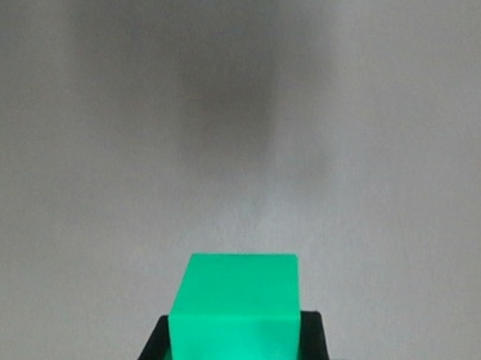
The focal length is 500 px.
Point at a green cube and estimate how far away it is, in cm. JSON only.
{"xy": [235, 310], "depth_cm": 13.0}
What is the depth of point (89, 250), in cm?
29.4
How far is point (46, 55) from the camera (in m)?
0.280
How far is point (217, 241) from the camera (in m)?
0.296
